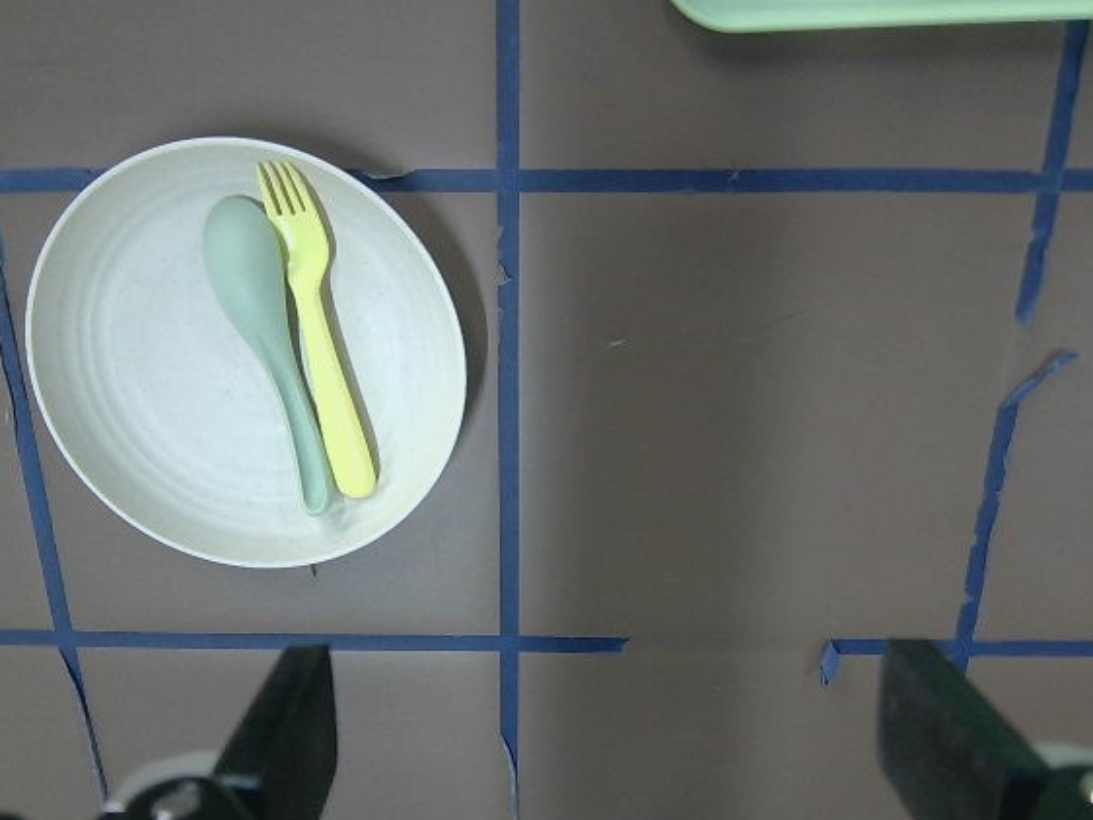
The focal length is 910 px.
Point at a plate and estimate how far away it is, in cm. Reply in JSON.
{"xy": [158, 401], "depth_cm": 44.0}
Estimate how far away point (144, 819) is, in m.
0.095
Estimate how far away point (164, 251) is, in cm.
41.6
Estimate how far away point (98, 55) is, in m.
0.394
